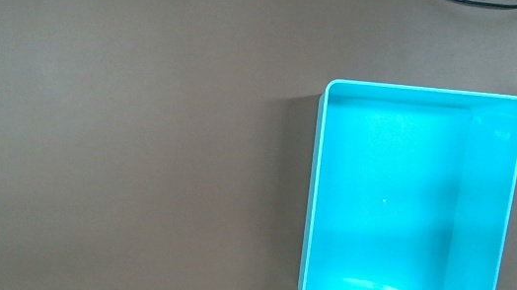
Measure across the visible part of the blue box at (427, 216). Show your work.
True span ≈ 24.0 cm
Edge pixels: (307, 203), (506, 226)
Apparent span = √((506 - 307)² + (226 - 203)²) = 200 px
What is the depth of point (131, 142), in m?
0.551
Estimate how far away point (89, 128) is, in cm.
54.9
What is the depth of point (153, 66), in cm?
53.6
